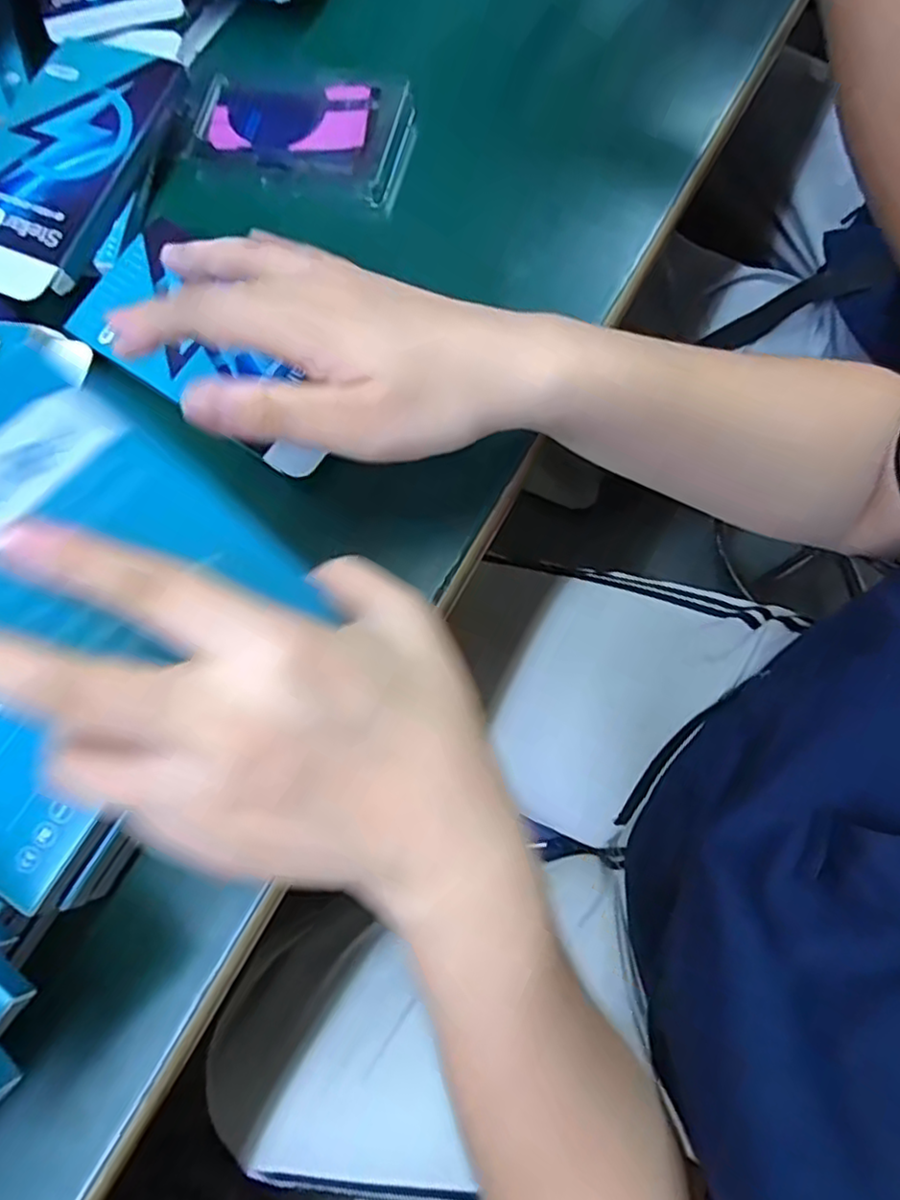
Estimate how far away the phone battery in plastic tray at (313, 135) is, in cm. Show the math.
Edge pixels: (199, 105), (411, 151)
Real size ≈ 12.1 cm
Size in the image = √((411 - 199)² + (151 - 105)²) = 217 px
Focal length ≈ 660 px
Depth = focal length · real size / size in the image = 660 · 12.1 / 217 = 36.8 cm
